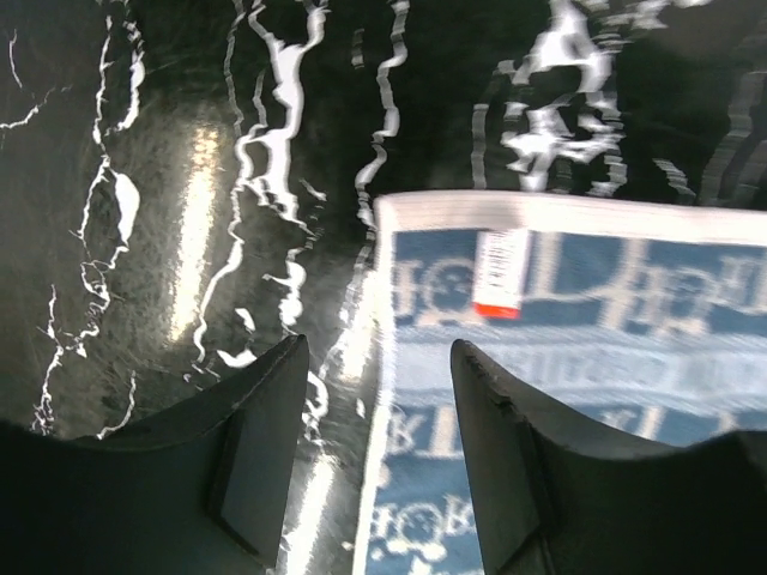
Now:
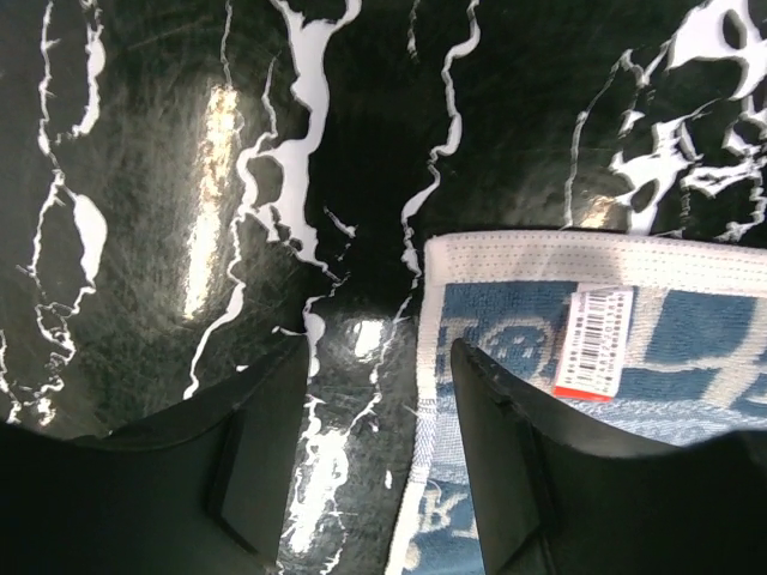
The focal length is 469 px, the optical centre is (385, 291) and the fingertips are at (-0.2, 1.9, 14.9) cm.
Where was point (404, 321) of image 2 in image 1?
[362, 265]
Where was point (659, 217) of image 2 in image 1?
[542, 178]
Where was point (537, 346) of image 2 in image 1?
[466, 281]
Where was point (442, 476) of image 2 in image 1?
[405, 401]
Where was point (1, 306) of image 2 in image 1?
[55, 264]
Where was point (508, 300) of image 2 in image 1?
[442, 244]
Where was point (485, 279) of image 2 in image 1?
[423, 228]
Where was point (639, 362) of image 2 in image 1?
[543, 292]
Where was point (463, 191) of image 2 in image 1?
[399, 163]
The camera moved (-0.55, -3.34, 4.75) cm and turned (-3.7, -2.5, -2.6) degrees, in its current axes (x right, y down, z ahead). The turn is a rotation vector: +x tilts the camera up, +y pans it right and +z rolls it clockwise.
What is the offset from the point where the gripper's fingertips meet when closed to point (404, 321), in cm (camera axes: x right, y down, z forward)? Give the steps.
Same point in image 1: (362, 265)
Lens distortion: small
Corrected for the turn = (362, 265) rotated by (3.7, 2.5, 2.6) degrees = (384, 234)
Parallax in y = 234 - 321 = -87 px
Pixels from centre = 234 - 291 = -57 px
Depth = (focal length * move down - pixels from centre * move ahead) / parallax = (469 * (-3.34) - (-57) * 4.75) / (-87) = (-1566.46 - (-270.75)) / (-87) = -1295.71 / (-87) = 14.9 cm
Right of the camera = (x - centre x) * depth / focal length = (404 - 385) * 14.9 / 469 = 0.6 cm
Down from the camera = (y - centre y) * depth / focal length = (321 - 291) * 14.9 / 469 = 1.0 cm
Offset = (right, down, depth) - fingertips = (0.6, 1.0, 14.9) - (-0.2, 1.9, 14.9) = (0.8, -0.9, 0.0) cm
If I closed now, would that point be between the fingertips? maybe
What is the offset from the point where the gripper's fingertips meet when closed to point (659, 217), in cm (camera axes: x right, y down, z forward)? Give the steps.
Same point in image 1: (542, 178)
Lens distortion: small
Corrected for the turn = (542, 178) rotated by (3.7, 2.5, 2.6) degrees = (574, 151)
Parallax in x = 574 - 659 = -85 px
Pixels from centre = 574 - 385 = 189 px
Depth = (focal length * move right - pixels from centre * move ahead) / parallax = (469 * (-0.55) - 189 * 4.75) / (-85) = (-257.95 - 897.75) / (-85) = -1155.7 / (-85) = 13.6 cm
Right of the camera: about 8.1 cm
Down from the camera: about -2.2 cm
Offset = (right, down, depth) - fingertips = (8.1, -2.2, 13.6) - (-0.2, 1.9, 14.9) = (8.3, -4.1, -1.3) cm
If I closed now, would that point be between the fingertips? no
